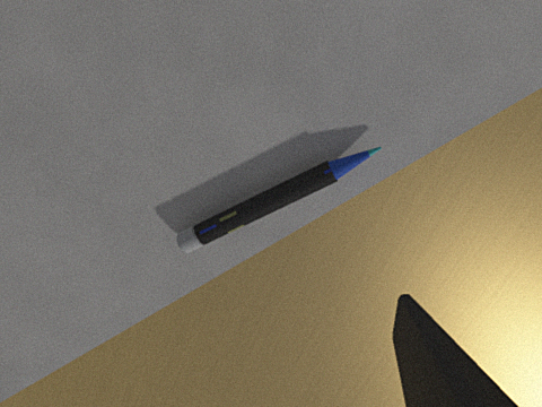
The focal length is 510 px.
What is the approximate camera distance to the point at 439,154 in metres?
0.218

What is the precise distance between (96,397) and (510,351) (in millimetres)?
230

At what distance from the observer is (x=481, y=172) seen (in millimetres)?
222

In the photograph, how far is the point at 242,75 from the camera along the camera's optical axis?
20.0 centimetres

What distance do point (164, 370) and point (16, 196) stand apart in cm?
11.9

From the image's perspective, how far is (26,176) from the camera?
22.0cm

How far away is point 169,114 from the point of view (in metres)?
0.208

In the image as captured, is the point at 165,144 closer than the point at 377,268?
Yes

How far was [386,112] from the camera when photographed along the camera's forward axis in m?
0.208

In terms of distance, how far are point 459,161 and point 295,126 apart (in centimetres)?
7.4

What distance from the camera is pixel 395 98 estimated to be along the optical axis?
0.206 meters

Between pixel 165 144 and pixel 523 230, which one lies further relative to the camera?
pixel 523 230

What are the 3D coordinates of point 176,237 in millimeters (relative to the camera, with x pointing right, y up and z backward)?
(-42, -15, -228)

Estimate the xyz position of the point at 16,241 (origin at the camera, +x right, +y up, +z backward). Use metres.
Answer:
(-0.117, -0.017, -0.235)

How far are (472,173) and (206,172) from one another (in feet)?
0.386

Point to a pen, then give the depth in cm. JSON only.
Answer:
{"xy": [269, 201], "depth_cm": 21.6}

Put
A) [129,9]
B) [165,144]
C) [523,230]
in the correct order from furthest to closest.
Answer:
[523,230] > [165,144] > [129,9]

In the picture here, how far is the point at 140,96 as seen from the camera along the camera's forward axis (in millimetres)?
204
